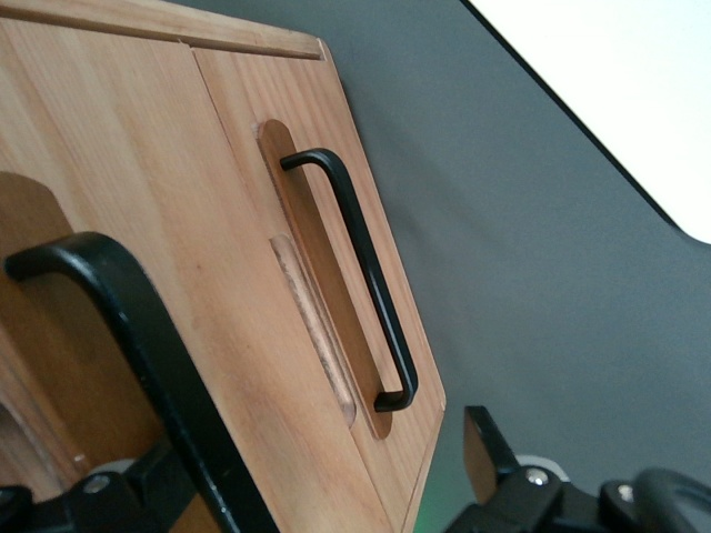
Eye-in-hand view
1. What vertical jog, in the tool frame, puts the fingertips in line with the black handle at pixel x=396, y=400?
4.7 cm down
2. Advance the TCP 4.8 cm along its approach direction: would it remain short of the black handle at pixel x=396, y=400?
Yes
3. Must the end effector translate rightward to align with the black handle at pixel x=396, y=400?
Yes
